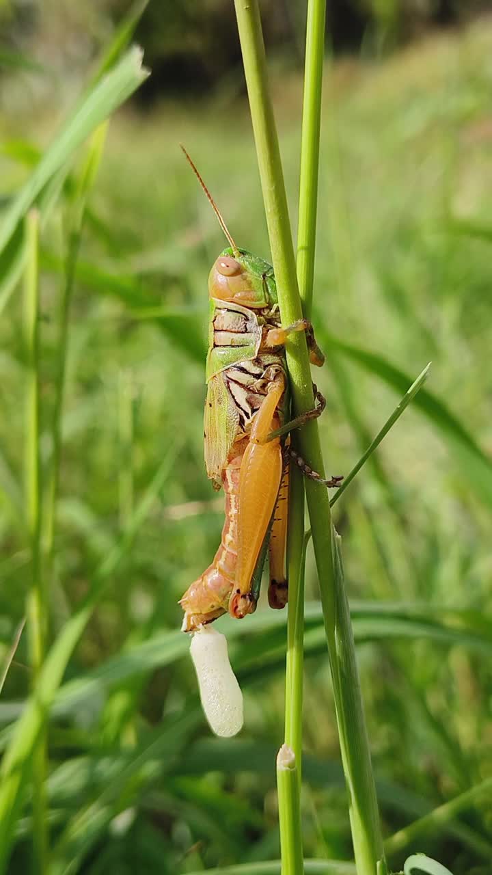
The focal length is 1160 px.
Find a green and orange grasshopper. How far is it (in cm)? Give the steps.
Location: (246, 434)
Edge pixels: (186, 154), (242, 616)
Size in the image = sqrt((242 - 186)**2 + (616 - 154)**2) = 465 px
True size ~ 3.8 cm
Distance = focal length * true size / size in the image = 1160 * 3.8 / 465 = 9.5 cm
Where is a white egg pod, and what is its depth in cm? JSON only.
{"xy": [216, 681], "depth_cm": 8.9}
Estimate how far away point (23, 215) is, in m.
0.100
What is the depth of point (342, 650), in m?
0.075
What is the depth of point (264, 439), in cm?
8.9
